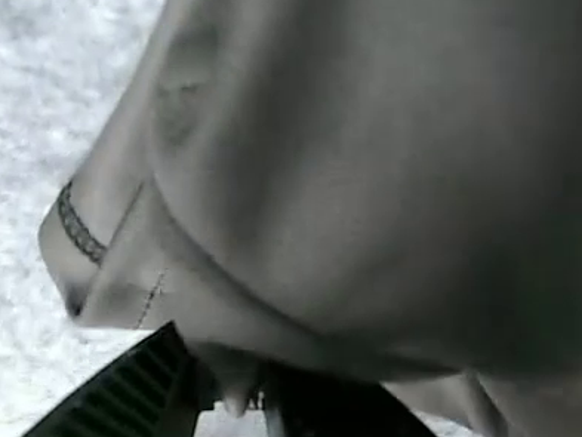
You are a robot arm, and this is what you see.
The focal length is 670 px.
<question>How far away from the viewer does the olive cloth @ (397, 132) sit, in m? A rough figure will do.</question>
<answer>around 0.10 meters</answer>
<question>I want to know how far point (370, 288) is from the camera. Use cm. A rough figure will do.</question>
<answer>around 12 centimeters</answer>
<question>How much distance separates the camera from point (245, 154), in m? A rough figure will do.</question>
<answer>around 0.11 meters</answer>
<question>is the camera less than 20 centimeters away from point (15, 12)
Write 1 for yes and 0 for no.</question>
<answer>1</answer>
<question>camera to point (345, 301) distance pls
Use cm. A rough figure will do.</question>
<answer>around 12 centimeters</answer>
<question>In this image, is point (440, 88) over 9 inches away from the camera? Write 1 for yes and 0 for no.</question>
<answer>0</answer>
